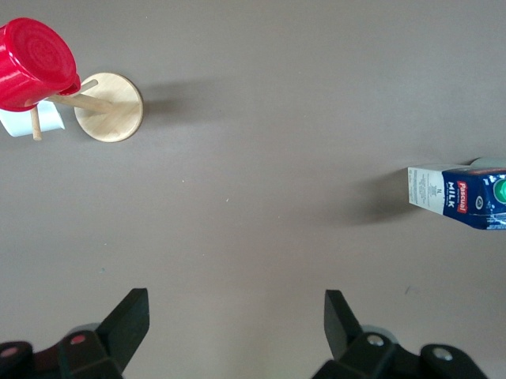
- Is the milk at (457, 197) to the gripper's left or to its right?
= right
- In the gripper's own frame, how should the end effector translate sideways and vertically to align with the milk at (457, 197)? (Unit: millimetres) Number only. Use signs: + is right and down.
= [308, -30]
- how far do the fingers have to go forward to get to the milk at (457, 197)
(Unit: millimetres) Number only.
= 288
